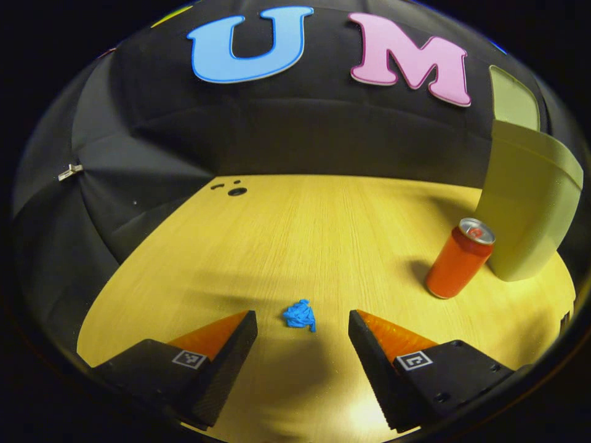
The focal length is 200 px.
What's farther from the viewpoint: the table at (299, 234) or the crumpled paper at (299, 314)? the table
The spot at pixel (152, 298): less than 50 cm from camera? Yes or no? yes
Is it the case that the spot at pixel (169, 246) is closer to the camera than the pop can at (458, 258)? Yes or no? no
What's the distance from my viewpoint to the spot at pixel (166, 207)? 59.8 cm
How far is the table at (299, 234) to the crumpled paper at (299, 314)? 18.2 cm
